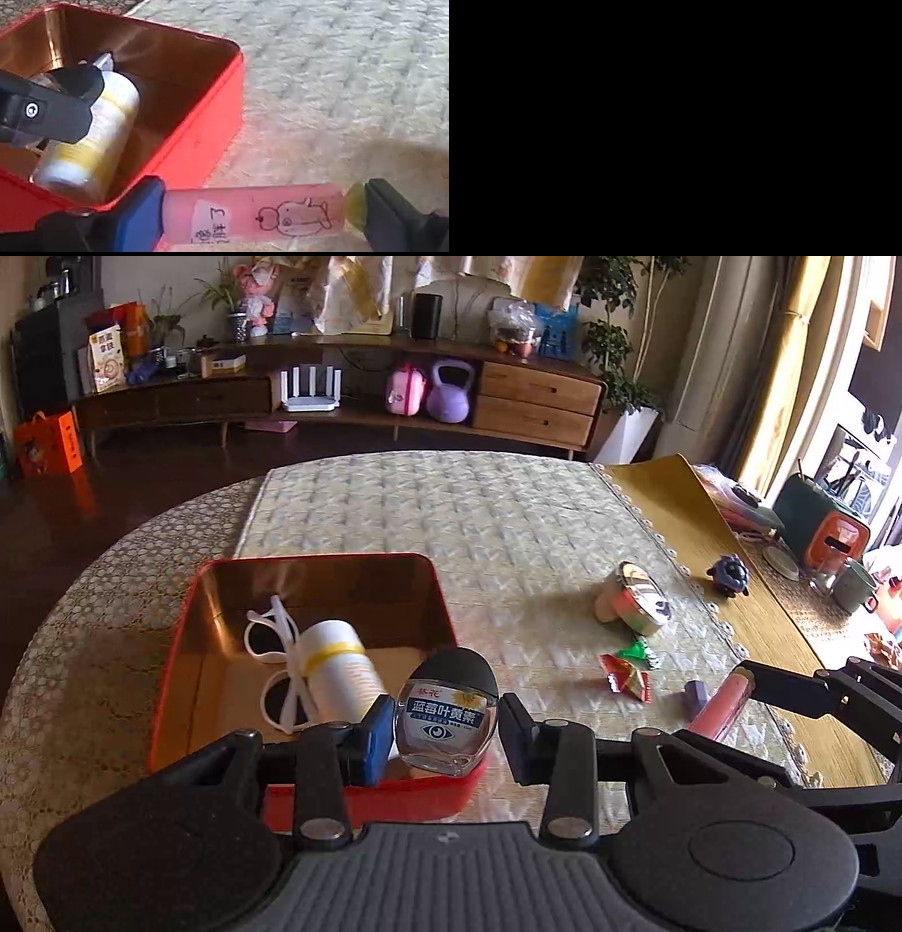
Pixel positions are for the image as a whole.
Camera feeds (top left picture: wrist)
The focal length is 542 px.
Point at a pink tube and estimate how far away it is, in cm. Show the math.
Location: (257, 214)
Edges: (251, 187), (253, 240)
Size in pixels = sqrt((253 - 251)^2 + (240 - 187)^2) = 53 px
Actual size: about 1.4 cm
Depth = focal length * actual size / size in pixels = 542 * 1.4 / 53 = 14.3 cm
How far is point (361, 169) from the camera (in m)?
0.37
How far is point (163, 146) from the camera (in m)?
0.29
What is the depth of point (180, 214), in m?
0.13
